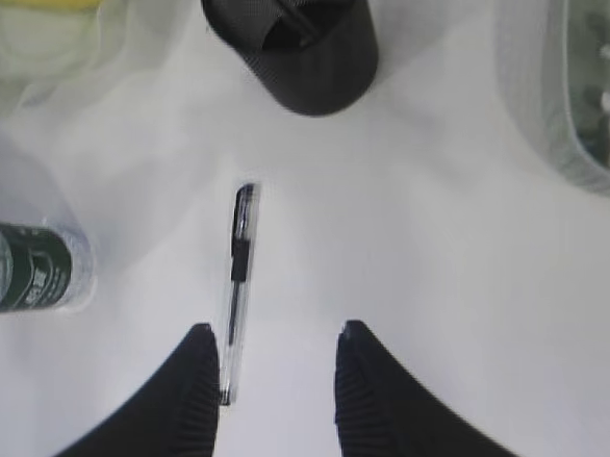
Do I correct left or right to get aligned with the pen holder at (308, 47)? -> It's right for the pen holder at (308, 47).
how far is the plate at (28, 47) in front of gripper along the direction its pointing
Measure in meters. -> It's 0.342 meters.
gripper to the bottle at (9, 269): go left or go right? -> Confirmed: left.
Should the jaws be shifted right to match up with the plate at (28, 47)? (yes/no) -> No
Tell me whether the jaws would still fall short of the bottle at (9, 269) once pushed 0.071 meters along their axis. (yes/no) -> Yes
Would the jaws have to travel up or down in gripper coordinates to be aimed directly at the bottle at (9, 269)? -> Move the gripper down.
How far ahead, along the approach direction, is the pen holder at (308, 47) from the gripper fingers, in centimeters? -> 15.9 centimeters along the approach axis.
